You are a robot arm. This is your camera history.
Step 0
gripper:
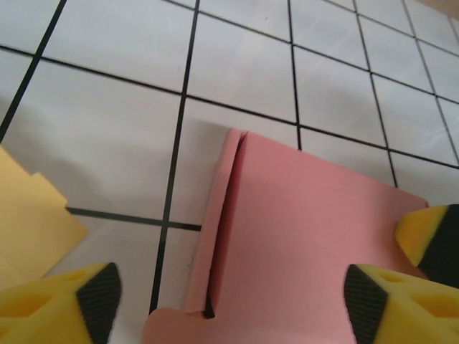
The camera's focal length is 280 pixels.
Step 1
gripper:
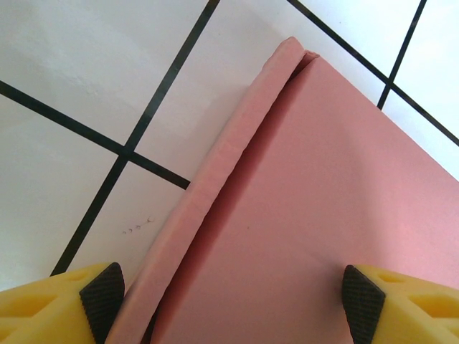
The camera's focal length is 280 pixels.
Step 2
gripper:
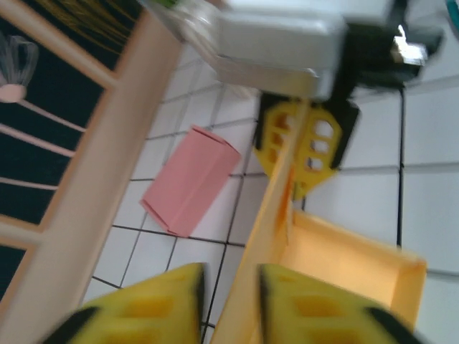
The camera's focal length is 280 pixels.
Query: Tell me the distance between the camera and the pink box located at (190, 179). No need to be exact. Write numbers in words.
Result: Forty-two centimetres
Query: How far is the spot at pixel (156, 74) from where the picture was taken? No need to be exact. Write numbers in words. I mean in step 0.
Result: Twenty-two centimetres
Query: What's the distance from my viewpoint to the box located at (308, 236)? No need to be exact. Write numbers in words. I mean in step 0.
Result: Sixteen centimetres
